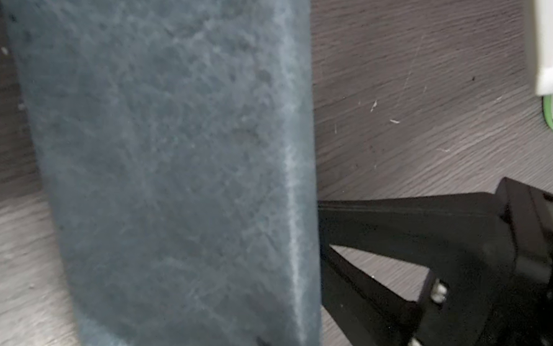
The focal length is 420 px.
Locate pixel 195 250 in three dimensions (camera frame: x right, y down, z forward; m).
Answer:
(-0.017, 0.016, 0.090)

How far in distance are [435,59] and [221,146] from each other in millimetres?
179

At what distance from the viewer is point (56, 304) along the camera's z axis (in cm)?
13.2

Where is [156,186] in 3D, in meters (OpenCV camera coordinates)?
(-0.025, 0.003, 0.088)

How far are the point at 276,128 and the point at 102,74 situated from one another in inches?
1.50

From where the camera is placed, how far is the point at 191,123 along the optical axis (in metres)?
0.081

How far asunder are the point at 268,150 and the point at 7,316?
10.3cm

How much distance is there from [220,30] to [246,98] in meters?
0.012

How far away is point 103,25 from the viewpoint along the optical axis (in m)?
0.081

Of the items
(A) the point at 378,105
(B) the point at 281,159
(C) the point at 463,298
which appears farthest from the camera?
(A) the point at 378,105

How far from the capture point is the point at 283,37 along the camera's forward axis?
2.79 inches

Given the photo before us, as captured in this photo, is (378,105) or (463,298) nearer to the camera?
(463,298)

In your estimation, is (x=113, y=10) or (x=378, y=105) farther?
(x=378, y=105)

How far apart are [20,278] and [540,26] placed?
0.510ft

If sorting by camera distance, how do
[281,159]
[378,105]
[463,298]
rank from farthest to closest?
1. [378,105]
2. [463,298]
3. [281,159]

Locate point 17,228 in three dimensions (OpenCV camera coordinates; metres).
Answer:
(-0.076, 0.015, 0.122)

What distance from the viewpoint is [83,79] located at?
0.087 meters

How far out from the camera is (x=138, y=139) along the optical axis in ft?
0.283

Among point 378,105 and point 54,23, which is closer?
point 54,23

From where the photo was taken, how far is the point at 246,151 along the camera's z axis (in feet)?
0.258

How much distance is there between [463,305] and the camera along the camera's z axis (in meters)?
0.116

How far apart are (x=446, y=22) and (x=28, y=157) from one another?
0.671 ft

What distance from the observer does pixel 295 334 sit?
0.284 feet
